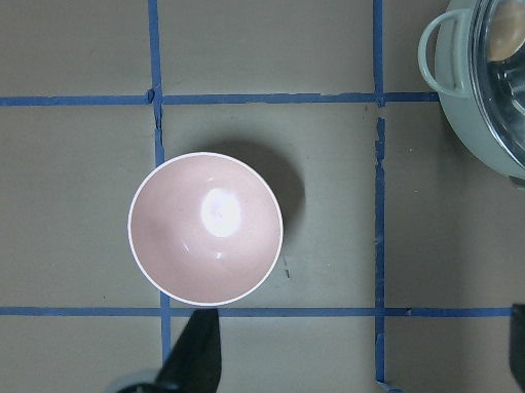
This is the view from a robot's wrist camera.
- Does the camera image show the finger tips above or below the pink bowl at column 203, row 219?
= below
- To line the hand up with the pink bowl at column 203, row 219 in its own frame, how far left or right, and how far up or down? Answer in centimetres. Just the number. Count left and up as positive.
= 14.6, -5.9
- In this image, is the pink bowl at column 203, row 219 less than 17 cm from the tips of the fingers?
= no
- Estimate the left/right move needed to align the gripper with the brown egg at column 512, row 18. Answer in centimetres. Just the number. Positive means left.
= -15.4
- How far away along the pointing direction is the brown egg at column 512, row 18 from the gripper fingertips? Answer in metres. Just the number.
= 0.287
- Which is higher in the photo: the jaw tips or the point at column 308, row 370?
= the jaw tips
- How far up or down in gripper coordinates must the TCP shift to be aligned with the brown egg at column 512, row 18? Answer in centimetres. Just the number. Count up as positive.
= 14.3
